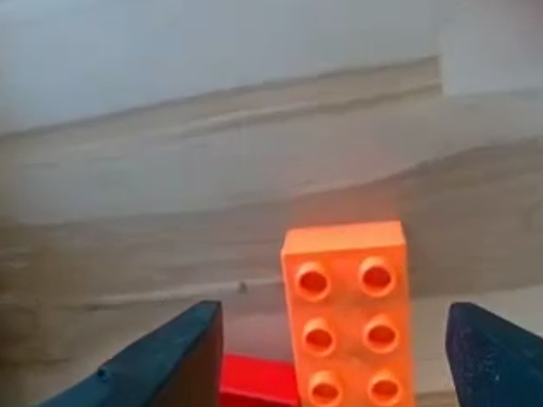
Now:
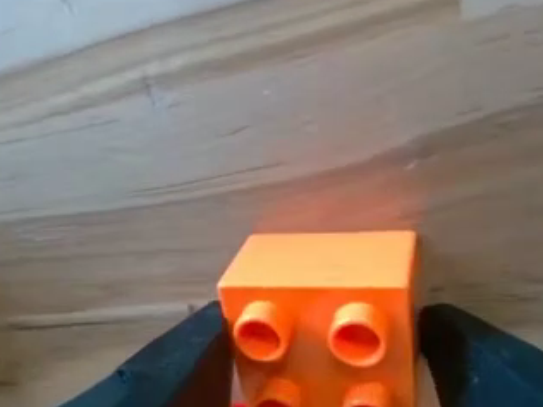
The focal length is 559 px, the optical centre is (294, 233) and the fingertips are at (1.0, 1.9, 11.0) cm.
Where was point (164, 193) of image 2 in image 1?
[237, 198]
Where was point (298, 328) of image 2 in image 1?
[337, 279]
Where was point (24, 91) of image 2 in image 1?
[142, 123]
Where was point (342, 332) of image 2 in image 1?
[366, 275]
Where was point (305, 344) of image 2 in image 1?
[340, 289]
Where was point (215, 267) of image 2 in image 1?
[263, 253]
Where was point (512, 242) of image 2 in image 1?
[461, 233]
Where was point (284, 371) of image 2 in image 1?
[327, 307]
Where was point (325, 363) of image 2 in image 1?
[352, 302]
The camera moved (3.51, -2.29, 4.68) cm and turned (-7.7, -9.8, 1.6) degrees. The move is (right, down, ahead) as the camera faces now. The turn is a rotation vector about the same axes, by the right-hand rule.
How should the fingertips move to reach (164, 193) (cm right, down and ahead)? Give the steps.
In image 1: (237, 198)
Lens distortion: small
Corrected for the turn = (237, 198) rotated by (7.7, 9.8, -1.6) degrees = (331, 122)
Disparity in x = 331 − 164 = 167 px
Pixels from centre = 331 − 294 = 37 px
Depth = (focal length × move right − pixels from centre × move ahead) / disparity = (559 × 3.51 − 37 × 4.68) / 167 = (1962.09 − 173.16) / 167 = 1788.93 / 167 = 10.7 cm
Right of the camera = (x − centre x) × depth / focal length = (164 − 294) × 10.7 / 559 = -2.5 cm
Down from the camera = (y − centre y) × depth / focal length = (193 − 233) × 10.7 / 559 = -0.8 cm
From the fingertips = (right, down, depth) − fingertips = (-2.5, -0.8, 10.7) − (1.0, 1.9, 11.0) = (-3.5, -2.7, -0.3) cm
Between the fingers? no
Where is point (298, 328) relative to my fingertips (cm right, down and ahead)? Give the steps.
In image 1: (337, 279)
Lens distortion: small
Corrected for the turn = (337, 279) rotated by (7.7, 9.8, -1.6) degrees = (436, 201)
Disparity in x = 436 − 298 = 138 px
Pixels from centre = 436 − 294 = 142 px
Depth = (focal length × move right − pixels from centre × move ahead) / disparity = (559 × 3.51 − 142 × 4.68) / 138 = (1962.09 − 664.56) / 138 = 1297.53 / 138 = 9.4 cm
Right of the camera = (x − centre x) × depth / focal length = (298 − 294) × 9.4 / 559 = 0.1 cm
Down from the camera = (y − centre y) × depth / focal length = (328 − 233) × 9.4 / 559 = 1.6 cm
From the fingertips = (right, down, depth) − fingertips = (0.1, 1.6, 9.4) − (1.0, 1.9, 11.0) = (-0.9, -0.3, -1.6) cm
Between the fingers? yes
